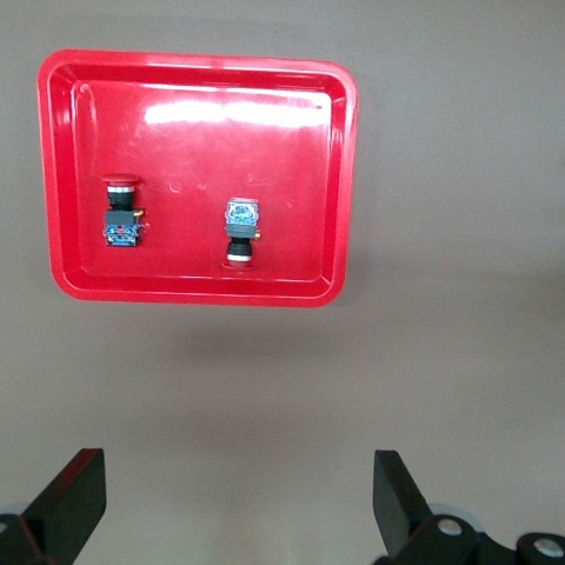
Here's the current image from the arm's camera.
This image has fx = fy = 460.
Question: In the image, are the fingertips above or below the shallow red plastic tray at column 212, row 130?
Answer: Below.

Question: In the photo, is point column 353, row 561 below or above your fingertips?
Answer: Below.

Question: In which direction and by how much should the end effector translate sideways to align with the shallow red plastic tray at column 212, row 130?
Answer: 2 inches to the left.

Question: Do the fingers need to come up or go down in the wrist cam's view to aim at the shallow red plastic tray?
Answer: Up.

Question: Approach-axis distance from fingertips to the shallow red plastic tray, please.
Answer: 14 inches.

